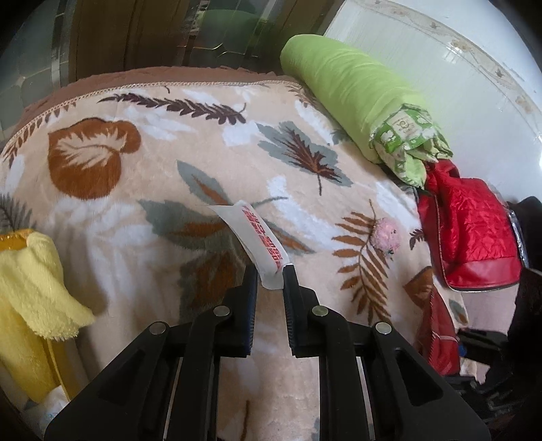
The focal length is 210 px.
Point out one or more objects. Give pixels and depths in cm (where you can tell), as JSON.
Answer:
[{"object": "green rolled pillow", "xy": [349, 91], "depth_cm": 28.4}, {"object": "small pink plush", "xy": [386, 235], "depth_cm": 23.6}, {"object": "red quilted jacket", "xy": [471, 233]}, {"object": "yellow container", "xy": [13, 239]}, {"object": "yellow towel", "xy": [30, 277]}, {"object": "leaf-patterned blanket", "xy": [135, 176], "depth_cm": 15.9}]

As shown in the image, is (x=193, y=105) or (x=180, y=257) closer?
(x=180, y=257)

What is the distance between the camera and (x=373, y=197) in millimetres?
306

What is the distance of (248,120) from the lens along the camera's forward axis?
0.29 meters

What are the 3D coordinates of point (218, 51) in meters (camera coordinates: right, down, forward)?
(-0.192, -0.651, 0.581)

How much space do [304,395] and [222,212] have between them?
163mm

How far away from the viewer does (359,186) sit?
0.31 metres

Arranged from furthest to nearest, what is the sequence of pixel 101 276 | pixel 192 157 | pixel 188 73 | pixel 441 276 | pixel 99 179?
pixel 188 73 → pixel 441 276 → pixel 192 157 → pixel 99 179 → pixel 101 276

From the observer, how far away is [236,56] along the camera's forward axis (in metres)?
0.63

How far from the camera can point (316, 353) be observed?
0.06 metres

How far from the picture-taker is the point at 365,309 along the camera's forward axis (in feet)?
0.64

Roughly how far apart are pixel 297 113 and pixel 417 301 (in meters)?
0.38

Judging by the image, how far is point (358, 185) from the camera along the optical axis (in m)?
0.31

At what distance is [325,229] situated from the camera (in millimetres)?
227

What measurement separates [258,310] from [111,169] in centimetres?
17.8

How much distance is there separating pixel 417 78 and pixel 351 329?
0.83m

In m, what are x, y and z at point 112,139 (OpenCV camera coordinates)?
(-0.161, -0.086, 0.159)

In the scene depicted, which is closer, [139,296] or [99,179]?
[139,296]
